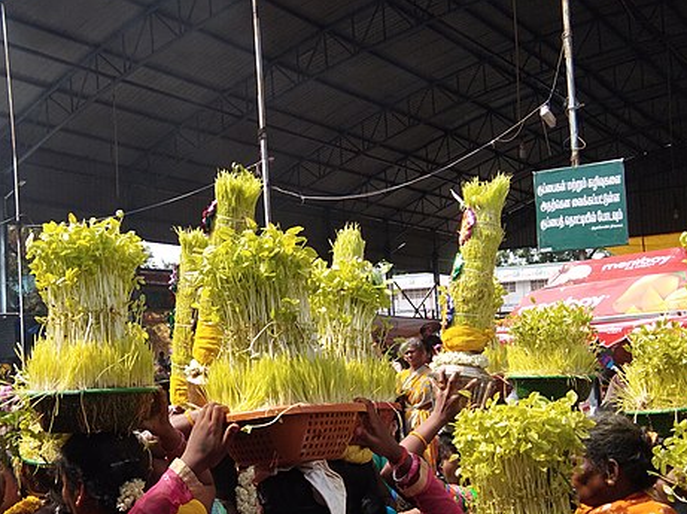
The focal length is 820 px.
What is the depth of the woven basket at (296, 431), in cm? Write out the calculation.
Edge pixels: (227, 417), (364, 412)
True size ~ 37.1 cm
Apparent size = sqrt((364 - 227)**2 + (417 - 412)**2) = 137 px
Distance from the camera = focal length * true size / apparent size = 820 * 37.1 / 137 = 222.1 cm
